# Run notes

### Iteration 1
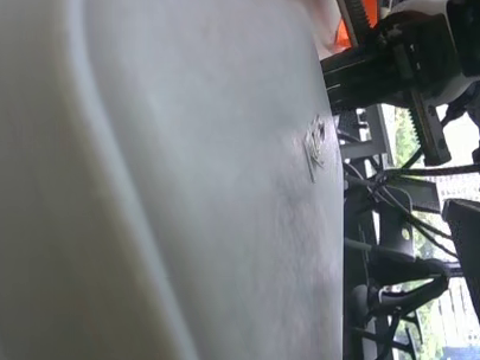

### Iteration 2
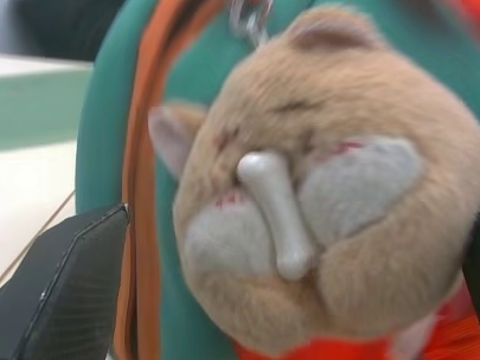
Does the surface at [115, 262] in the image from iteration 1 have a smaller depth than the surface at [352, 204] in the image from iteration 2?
yes

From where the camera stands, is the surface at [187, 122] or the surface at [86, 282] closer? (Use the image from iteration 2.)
the surface at [86, 282]

